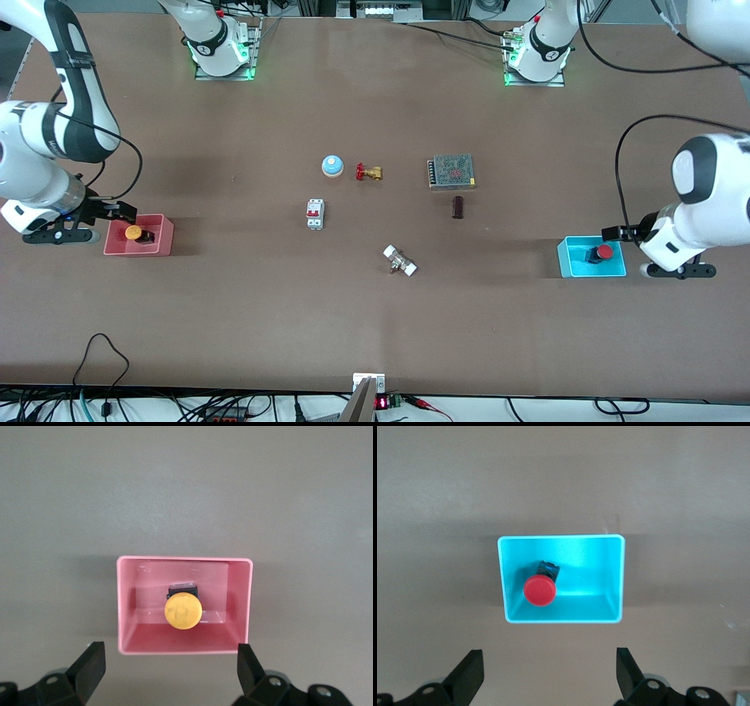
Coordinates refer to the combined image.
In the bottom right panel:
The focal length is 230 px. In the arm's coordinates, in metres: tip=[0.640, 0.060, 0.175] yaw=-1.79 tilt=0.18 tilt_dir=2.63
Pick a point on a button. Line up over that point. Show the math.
Button: pixel (538, 590)
Going straight down, the gripper lands at: (564, 578)
Offset right in the image ≈ -0.025 m
Offset up in the image ≈ 0.012 m (as if seen from straight overhead; perspective puts the point's pixel below the landing spot)
Image right, in the arm's axes = (cos(yaw), sin(yaw)) = (cos(-1.79), sin(-1.79)) = (-0.217, -0.976)
Image up, in the arm's axes = (-sin(yaw), cos(yaw)) = (0.976, -0.217)
Move = offset right * image right + offset up * image up = -0.025 * (-0.217, -0.976) + 0.012 * (0.976, -0.217) = (0.017, 0.022) m
New position = tip + move = (0.640, 0.060) + (0.017, 0.022) = (0.657, 0.082) m
Distance to move = sqrt(0.017^2 + 0.022^2) = 0.028 m
Already lined up (within 0.02 m)? 0.028 >= 0.02, so no
